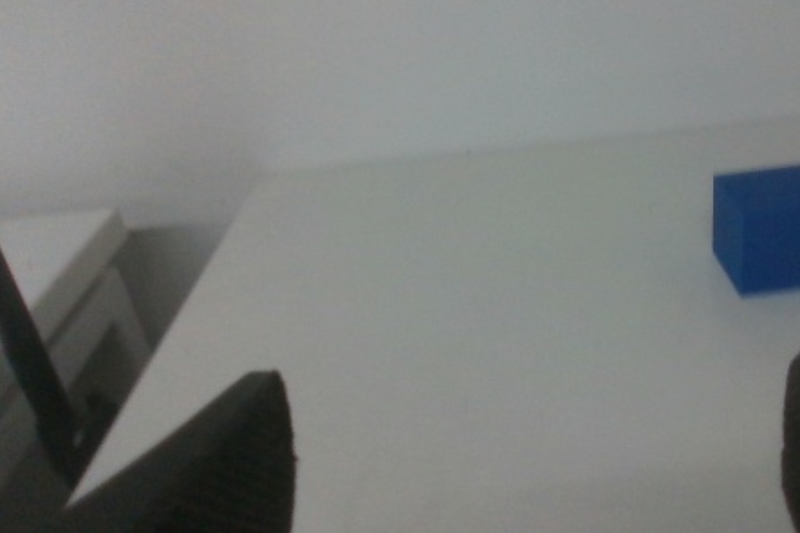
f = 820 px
How far does the hand have to reach forward to get level with the blue cube?
a. 29.0 cm
b. 16.0 cm
a

If I wanted my jaws lined up with the blue cube, how far would I slide sideways?
a. 13.0 cm right
b. 13.0 cm left
a

